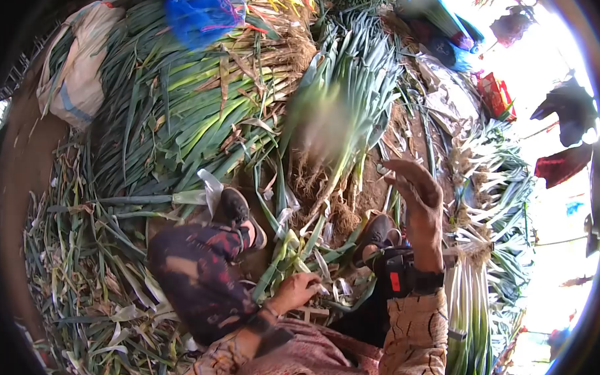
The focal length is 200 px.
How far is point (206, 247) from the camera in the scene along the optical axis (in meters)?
0.344

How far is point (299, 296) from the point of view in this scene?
374 mm

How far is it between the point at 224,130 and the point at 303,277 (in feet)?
1.880

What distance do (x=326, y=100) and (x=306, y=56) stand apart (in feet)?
0.662

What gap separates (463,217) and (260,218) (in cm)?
105.0

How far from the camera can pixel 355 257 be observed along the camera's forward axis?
0.735 meters

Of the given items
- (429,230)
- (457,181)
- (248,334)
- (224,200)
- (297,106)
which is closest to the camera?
(429,230)

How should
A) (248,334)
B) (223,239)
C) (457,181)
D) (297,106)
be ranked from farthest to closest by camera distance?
(457,181) > (297,106) > (223,239) > (248,334)

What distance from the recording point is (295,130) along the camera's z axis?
78.0 centimetres

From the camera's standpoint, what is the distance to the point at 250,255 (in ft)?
2.310

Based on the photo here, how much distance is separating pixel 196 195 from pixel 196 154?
0.157 meters

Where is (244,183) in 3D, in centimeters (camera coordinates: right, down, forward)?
(-21.2, -1.4, 75.7)

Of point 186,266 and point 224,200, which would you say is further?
point 224,200

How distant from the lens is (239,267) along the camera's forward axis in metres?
0.684

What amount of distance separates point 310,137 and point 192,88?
497 mm

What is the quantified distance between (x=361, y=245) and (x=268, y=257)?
356 millimetres

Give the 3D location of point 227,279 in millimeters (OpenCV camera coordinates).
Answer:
(-141, 180, 351)

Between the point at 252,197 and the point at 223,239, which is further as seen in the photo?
the point at 252,197

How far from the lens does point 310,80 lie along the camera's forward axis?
705 millimetres

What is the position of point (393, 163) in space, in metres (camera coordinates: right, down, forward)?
(0.123, -0.031, 0.246)

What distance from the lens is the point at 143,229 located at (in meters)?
0.627

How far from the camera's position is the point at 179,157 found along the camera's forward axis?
64.0cm

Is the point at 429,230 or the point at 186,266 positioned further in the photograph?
the point at 186,266
